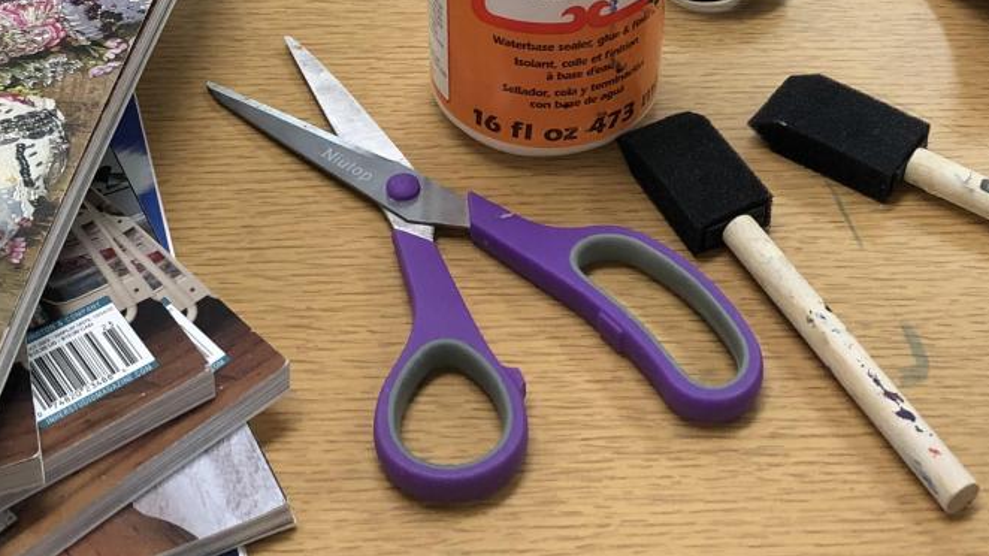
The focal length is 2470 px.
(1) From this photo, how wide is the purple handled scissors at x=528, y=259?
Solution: 3.0 inches
